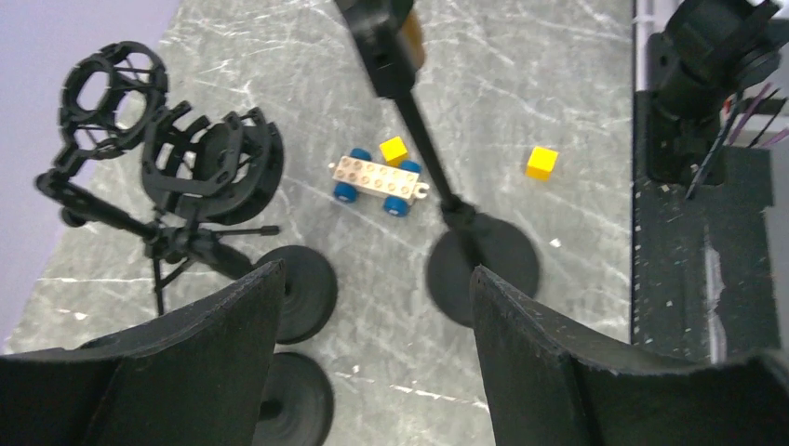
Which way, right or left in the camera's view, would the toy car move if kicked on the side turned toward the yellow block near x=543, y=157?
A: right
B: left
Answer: B
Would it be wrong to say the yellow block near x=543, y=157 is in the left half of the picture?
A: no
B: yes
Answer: B
